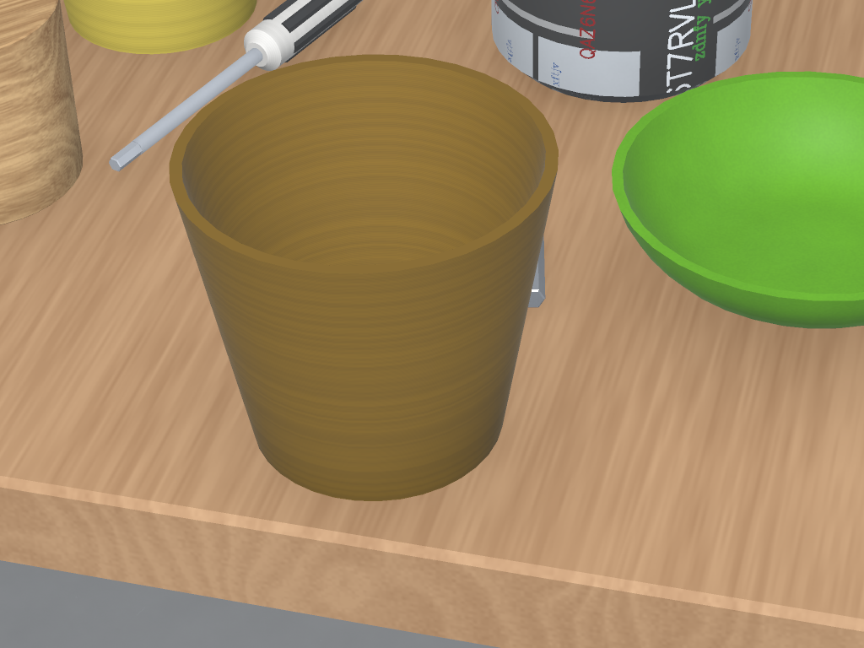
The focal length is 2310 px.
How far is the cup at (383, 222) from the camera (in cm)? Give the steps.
Real span: about 10.8 cm
Opposite edges: (328, 58), (467, 473)
Apparent span = sqrt((467 - 328)^2 + (473 - 58)^2) = 438 px
Distance = focal length * real span / apparent span = 2310 * 10.8 / 438 = 57.0 cm
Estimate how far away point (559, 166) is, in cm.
67.3
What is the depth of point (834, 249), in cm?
63.1
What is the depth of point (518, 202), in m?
0.561
